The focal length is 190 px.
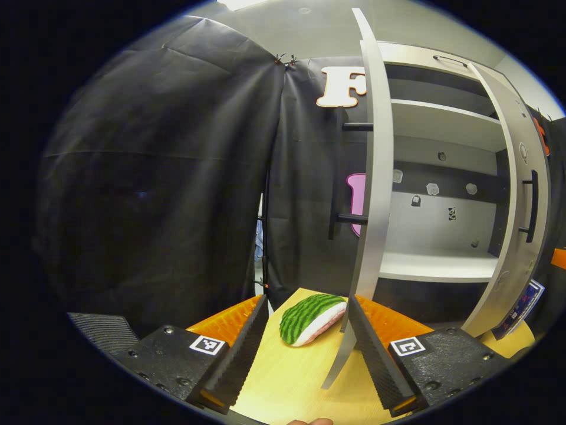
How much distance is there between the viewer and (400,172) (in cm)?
51.8

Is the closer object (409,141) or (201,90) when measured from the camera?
(201,90)

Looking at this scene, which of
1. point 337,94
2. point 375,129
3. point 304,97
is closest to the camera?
point 375,129

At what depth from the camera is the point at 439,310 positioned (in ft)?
1.094

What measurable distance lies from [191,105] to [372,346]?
0.629 m

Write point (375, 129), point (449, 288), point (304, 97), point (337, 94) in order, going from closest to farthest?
point (375, 129) → point (449, 288) → point (337, 94) → point (304, 97)

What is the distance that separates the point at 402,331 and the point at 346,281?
0.694 metres

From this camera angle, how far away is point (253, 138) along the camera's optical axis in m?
0.629

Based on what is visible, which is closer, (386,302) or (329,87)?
(386,302)

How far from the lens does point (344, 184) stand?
66.1 cm

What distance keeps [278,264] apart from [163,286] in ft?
1.533

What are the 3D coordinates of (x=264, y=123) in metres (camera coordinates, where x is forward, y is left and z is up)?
(0.654, 0.083, 0.389)

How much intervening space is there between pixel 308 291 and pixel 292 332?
0.368m

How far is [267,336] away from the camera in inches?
17.63

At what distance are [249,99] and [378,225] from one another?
69.6cm

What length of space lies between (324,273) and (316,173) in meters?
0.464

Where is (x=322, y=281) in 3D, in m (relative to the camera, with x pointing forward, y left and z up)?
(0.745, -0.160, -0.338)

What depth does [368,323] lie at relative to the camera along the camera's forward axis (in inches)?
3.35

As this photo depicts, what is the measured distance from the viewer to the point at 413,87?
1.172 feet

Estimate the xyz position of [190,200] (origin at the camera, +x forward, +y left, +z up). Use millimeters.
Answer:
(475, 257, 37)

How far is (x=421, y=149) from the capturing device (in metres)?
0.468

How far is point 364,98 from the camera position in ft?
1.926
